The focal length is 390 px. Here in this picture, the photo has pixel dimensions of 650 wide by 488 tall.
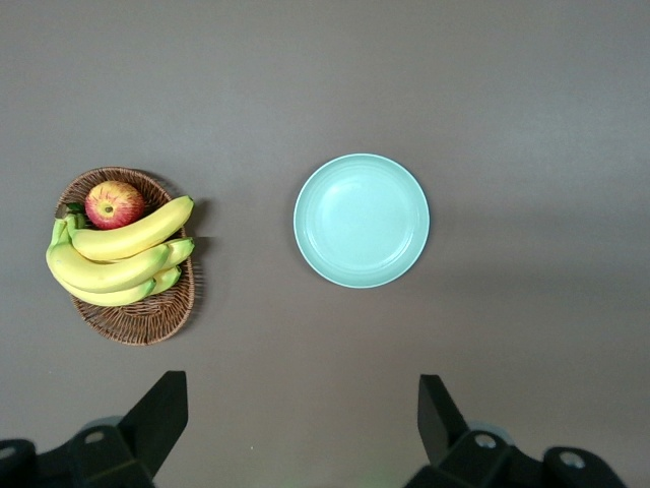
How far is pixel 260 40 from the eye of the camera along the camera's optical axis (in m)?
0.561

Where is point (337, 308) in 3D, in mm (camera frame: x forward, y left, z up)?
(631, -15, -96)

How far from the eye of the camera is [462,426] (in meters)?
0.116

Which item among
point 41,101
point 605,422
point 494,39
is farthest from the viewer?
point 605,422

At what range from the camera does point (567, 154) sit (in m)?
0.570

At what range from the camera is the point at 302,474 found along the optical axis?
2.266 feet

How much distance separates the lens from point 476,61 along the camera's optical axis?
55.3 cm

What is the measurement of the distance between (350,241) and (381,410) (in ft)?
0.963

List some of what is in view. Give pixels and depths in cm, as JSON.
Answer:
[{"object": "plate", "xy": [361, 222], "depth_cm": 59.8}]

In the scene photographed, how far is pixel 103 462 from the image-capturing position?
0.093m

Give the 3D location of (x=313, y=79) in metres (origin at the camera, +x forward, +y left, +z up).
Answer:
(0.568, 0.022, 0.244)

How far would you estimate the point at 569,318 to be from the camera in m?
0.616

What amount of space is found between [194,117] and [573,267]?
619 mm

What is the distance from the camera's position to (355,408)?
26.06 inches

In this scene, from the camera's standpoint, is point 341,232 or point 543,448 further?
point 543,448

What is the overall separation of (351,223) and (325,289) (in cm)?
11.4

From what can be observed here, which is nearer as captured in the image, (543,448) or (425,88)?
(425,88)

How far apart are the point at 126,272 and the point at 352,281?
0.319m
